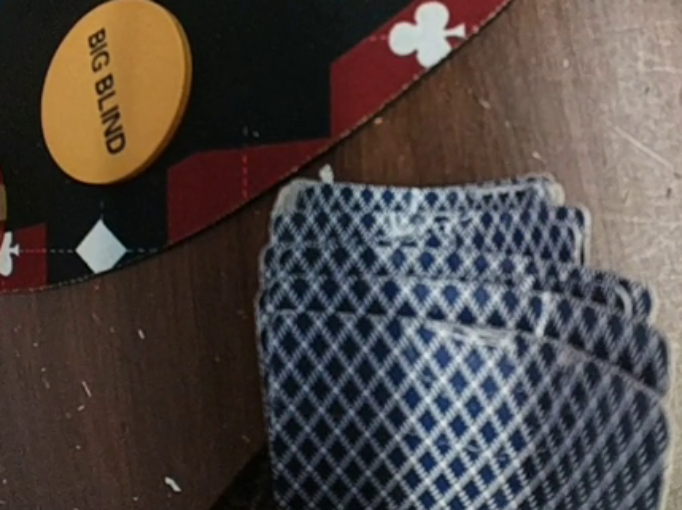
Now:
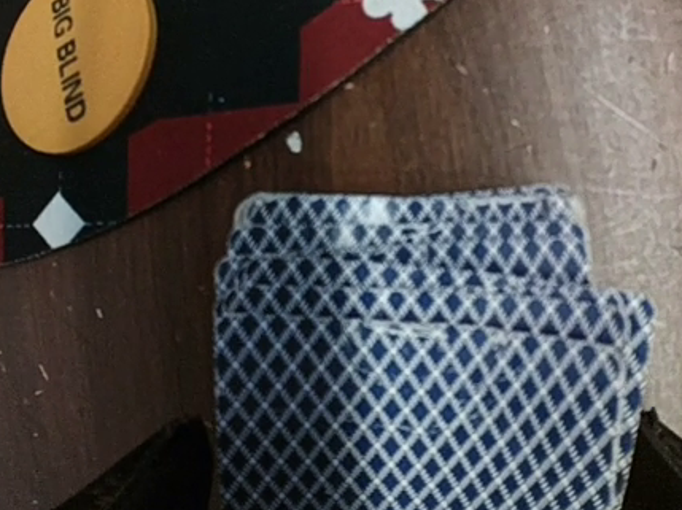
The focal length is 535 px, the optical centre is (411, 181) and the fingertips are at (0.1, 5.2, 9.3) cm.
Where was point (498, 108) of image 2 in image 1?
[519, 141]
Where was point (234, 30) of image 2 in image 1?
[266, 67]
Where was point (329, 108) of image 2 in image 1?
[359, 143]
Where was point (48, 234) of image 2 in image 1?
[90, 259]
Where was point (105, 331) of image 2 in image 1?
[147, 351]
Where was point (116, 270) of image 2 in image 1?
[158, 294]
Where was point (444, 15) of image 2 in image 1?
[467, 51]
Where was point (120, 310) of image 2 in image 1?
[161, 331]
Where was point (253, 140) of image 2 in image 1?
[287, 173]
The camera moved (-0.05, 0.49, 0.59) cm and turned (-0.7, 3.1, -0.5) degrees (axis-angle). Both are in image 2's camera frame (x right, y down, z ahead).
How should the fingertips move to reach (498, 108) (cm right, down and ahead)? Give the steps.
In image 1: (519, 141)
Lens distortion: small
Corrected for the turn = (519, 141) rotated by (0.7, -3.1, 0.5) degrees = (490, 136)
Disparity in y = 136 - 108 = 28 px
Pixels from centre = 136 - 181 = -45 px
Depth = (focal length · move down - pixels from centre · move ahead) / disparity = (535 · 0.49 - (-45) · 0.59) / 28 = (262.15 - (-26.55)) / 28 = 288.7 / 28 = 10.3 cm
Right of the camera = (x - centre x) · depth / focal length = (498 - 411) · 10.3 / 535 = 1.7 cm
Down from the camera = (y - centre y) · depth / focal length = (108 - 181) · 10.3 / 535 = -1.4 cm
Offset = (right, down, depth) - fingertips = (1.7, -1.4, 10.3) - (0.1, 5.2, 9.3) = (1.6, -6.6, 1.0) cm
Between the fingers? no
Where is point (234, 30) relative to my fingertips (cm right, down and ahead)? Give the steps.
In image 1: (266, 67)
Lens distortion: too large to triangulate
Depth ≈ 10.7 cm
Right of the camera ≈ -3.8 cm
Down from the camera ≈ -3.2 cm
Offset = (right, down, depth) - fingertips = (-3.8, -3.2, 10.7) - (0.1, 5.2, 9.3) = (-3.9, -8.4, 1.4) cm
Between the fingers? no
